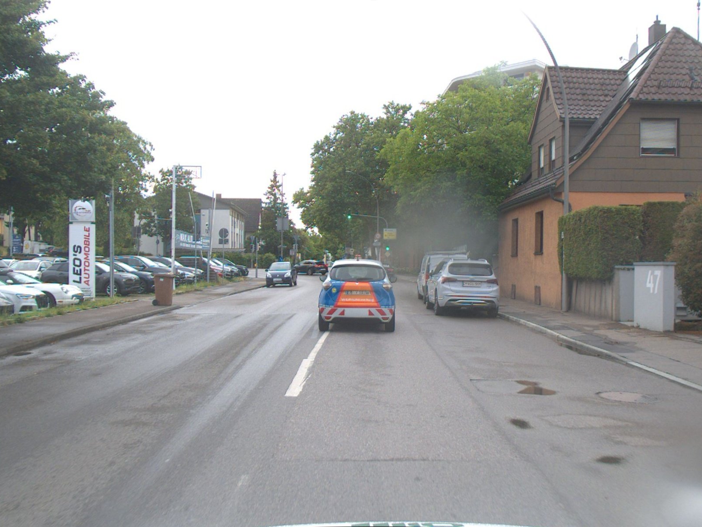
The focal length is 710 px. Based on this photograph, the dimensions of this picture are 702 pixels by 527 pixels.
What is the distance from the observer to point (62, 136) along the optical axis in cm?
1352

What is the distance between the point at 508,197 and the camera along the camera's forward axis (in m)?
30.9

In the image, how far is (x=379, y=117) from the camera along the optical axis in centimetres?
7869

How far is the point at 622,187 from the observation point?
22.4 m

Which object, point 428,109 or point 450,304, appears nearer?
point 450,304

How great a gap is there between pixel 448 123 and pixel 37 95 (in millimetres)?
25599

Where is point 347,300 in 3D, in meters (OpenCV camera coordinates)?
(-0.08, 0.74, 14.92)

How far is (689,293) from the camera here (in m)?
15.9

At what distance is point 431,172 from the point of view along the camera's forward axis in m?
35.2

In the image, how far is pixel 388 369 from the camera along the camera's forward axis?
10136 millimetres

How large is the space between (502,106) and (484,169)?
3.05 metres

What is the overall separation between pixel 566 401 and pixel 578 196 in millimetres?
15585

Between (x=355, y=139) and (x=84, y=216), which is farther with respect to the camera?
(x=355, y=139)

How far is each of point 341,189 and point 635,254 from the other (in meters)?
55.1

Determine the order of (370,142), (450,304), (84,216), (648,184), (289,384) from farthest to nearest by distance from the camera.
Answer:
1. (370,142)
2. (84,216)
3. (648,184)
4. (450,304)
5. (289,384)

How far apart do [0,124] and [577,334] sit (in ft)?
39.6

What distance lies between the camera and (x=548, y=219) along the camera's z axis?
950 inches

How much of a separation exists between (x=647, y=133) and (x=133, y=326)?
54.5ft

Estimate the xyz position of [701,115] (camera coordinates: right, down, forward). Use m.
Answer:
(11.22, -4.51, 22.35)

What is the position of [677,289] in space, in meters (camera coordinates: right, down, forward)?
(8.50, 0.64, 18.21)

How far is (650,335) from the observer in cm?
1484

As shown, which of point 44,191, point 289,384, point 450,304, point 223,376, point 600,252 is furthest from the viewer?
point 450,304

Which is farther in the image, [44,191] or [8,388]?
[44,191]
